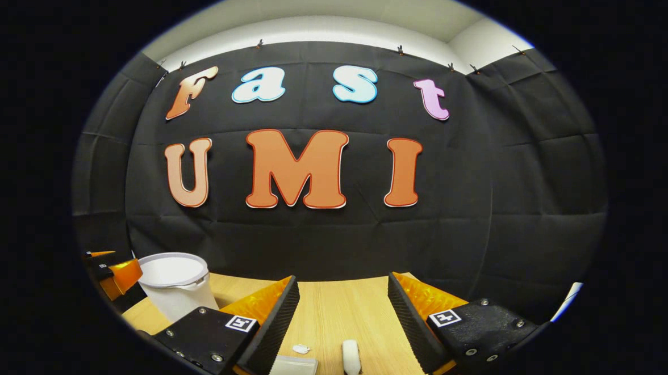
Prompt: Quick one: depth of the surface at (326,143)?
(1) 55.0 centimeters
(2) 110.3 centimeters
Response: (1) 55.0 centimeters

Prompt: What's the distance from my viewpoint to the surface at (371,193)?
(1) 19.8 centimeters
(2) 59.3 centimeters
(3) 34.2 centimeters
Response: (2) 59.3 centimeters

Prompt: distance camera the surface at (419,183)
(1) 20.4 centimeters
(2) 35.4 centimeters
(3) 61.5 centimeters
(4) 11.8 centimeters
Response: (3) 61.5 centimeters

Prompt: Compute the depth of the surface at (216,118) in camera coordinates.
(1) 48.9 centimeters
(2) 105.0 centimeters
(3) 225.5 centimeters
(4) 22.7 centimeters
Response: (1) 48.9 centimeters

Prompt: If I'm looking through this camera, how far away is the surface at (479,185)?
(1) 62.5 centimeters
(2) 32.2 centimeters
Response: (1) 62.5 centimeters

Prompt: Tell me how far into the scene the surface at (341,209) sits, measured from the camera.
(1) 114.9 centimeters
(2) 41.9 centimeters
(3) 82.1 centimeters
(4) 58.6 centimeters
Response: (4) 58.6 centimeters

